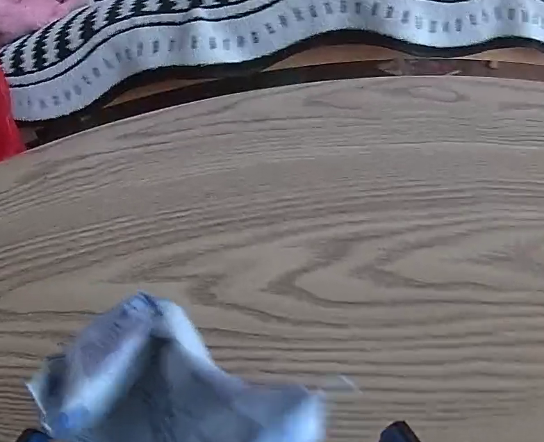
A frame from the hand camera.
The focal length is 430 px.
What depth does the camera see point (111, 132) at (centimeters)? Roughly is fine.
About 34 cm.
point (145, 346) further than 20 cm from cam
nope
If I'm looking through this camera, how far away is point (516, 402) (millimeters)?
Close to 124 mm.
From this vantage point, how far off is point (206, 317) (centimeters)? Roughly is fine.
17 cm, roughly.
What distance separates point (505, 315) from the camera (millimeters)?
151 mm.
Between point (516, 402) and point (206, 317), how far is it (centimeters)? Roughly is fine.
I'd say 13 cm.
